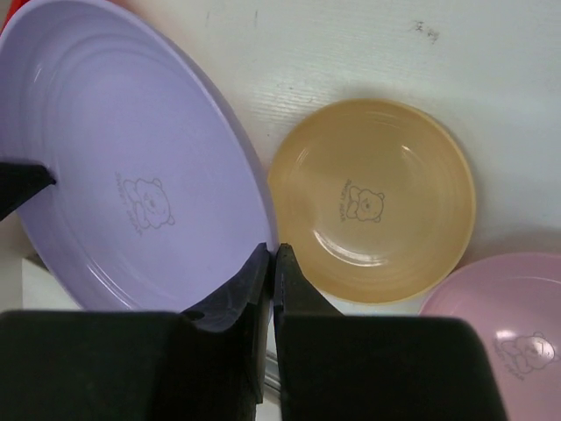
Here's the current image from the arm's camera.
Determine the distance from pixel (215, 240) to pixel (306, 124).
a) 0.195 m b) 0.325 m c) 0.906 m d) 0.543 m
a
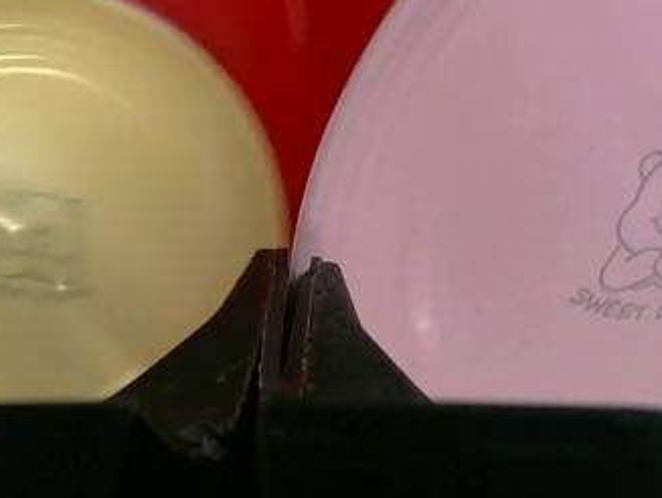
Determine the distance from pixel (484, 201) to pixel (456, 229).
0.008 m
